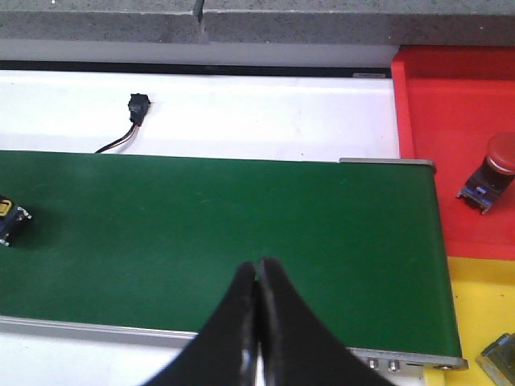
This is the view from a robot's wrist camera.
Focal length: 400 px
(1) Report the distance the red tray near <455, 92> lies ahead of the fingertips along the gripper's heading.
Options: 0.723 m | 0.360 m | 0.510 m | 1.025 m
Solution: 0.360 m
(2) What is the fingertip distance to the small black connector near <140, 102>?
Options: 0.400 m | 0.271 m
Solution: 0.400 m
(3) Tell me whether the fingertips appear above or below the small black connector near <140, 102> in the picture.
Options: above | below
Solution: below
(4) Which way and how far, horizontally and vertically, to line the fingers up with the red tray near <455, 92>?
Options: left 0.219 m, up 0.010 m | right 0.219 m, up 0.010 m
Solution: right 0.219 m, up 0.010 m
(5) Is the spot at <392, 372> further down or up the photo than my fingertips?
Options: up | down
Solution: down
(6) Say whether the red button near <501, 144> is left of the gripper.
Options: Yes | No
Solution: No
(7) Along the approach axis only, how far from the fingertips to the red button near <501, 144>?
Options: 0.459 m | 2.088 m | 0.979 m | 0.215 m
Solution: 0.215 m
